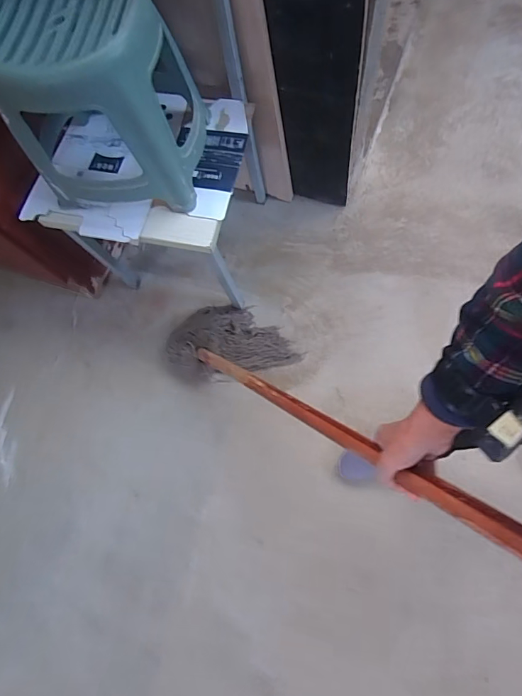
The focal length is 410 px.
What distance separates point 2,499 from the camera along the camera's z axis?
114.6 cm

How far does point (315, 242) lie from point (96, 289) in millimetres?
689

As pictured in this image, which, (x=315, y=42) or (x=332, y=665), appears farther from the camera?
(x=332, y=665)

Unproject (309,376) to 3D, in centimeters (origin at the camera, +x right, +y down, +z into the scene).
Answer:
(13.4, 7.2, 113.5)

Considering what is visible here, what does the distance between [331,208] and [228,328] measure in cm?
49.9

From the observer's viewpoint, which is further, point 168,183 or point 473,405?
point 168,183

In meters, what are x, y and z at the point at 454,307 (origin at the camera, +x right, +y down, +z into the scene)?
(0.542, -0.116, 1.132)

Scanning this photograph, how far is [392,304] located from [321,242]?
28.1 cm

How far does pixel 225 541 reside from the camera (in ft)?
3.495

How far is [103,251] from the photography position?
1049 mm

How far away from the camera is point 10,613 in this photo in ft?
3.564

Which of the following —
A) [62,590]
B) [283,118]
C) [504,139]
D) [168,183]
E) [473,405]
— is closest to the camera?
[473,405]

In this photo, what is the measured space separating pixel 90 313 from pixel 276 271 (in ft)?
1.879

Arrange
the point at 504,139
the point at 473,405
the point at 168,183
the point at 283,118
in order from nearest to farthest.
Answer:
the point at 473,405 → the point at 168,183 → the point at 283,118 → the point at 504,139

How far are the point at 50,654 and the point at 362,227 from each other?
4.413 feet

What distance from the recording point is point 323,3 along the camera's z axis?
2.302 feet

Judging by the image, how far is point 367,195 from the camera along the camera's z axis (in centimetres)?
125.3

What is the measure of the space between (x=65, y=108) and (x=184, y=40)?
371 millimetres

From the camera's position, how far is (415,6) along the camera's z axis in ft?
4.703

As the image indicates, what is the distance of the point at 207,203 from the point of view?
82.7cm

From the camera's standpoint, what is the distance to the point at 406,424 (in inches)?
18.63

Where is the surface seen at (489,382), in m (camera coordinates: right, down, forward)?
(0.213, 0.030, 0.385)

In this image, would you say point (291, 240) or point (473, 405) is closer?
point (473, 405)
